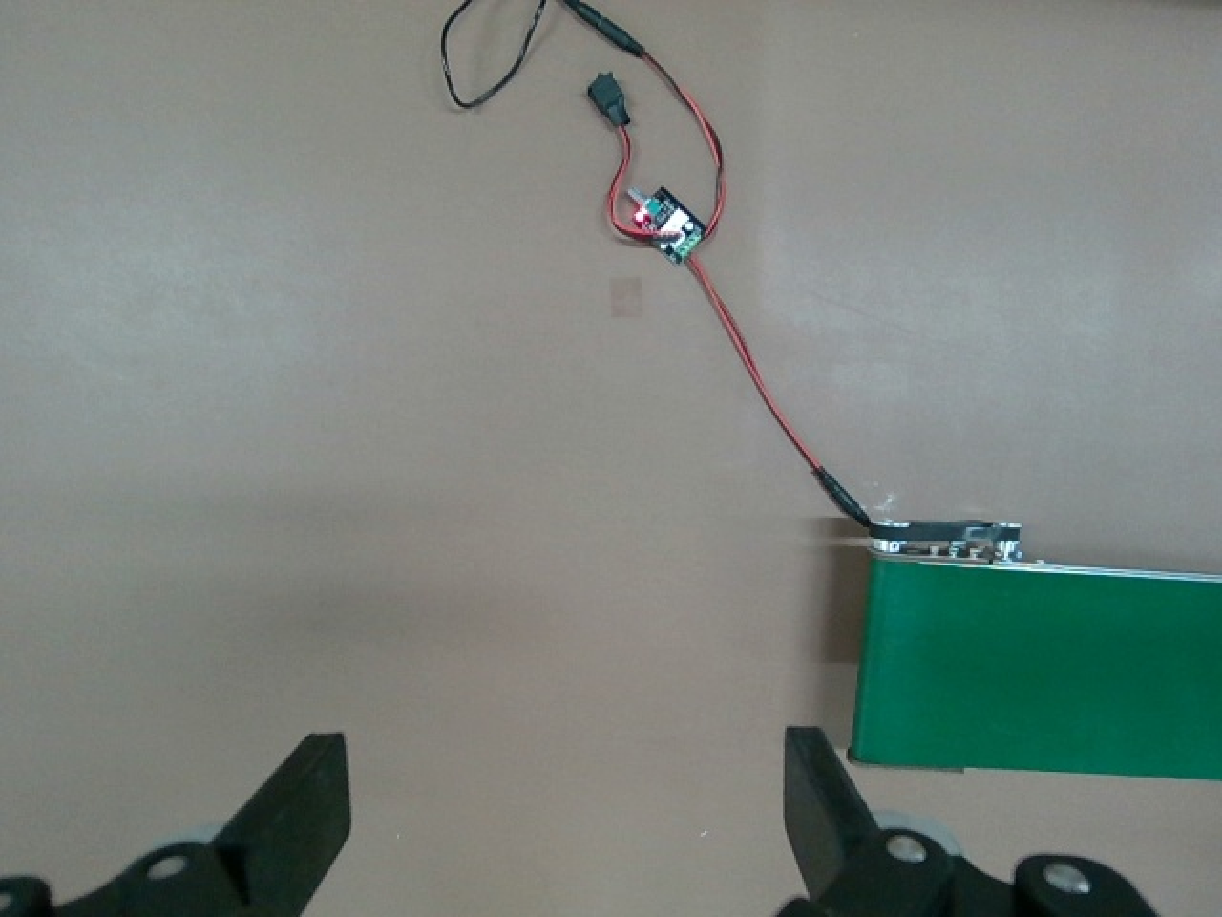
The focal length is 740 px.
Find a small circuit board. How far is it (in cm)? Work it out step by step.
Position in the image: (659, 214)
Opposite edges: (630, 190), (693, 248)
Span in the image = sqrt((693 - 630)**2 + (248 - 190)**2) = 86 px
Physical span ~ 6.5 cm
Distance from the camera = focal length * physical span / span in the image = 740 * 6.5 / 86 = 55.9 cm
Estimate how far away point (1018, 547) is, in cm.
58.9
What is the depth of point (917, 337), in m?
0.572
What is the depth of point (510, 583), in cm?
58.5
